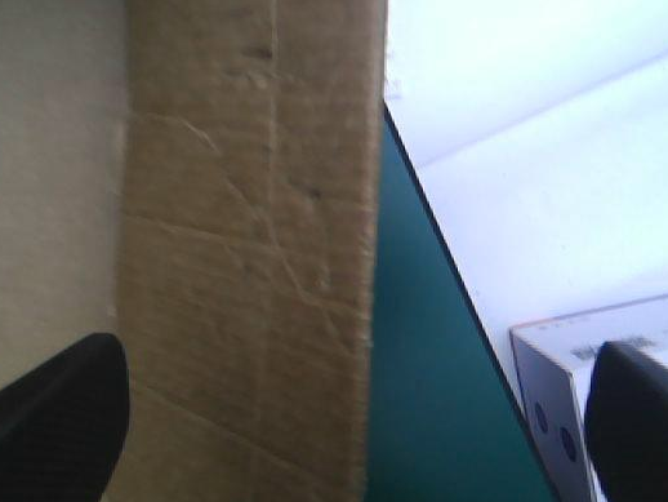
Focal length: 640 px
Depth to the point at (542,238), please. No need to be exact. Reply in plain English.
The camera is separated from the point at (542,238) by 26 cm.
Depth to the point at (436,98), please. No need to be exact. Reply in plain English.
The camera is separated from the point at (436,98) by 26 cm.
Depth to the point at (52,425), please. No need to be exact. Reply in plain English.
The camera is separated from the point at (52,425) by 10 cm.
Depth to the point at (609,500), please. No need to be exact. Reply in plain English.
The camera is separated from the point at (609,500) by 11 cm.
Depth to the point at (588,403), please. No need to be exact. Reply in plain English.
The camera is separated from the point at (588,403) by 12 cm.
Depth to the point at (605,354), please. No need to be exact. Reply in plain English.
The camera is separated from the point at (605,354) by 11 cm.
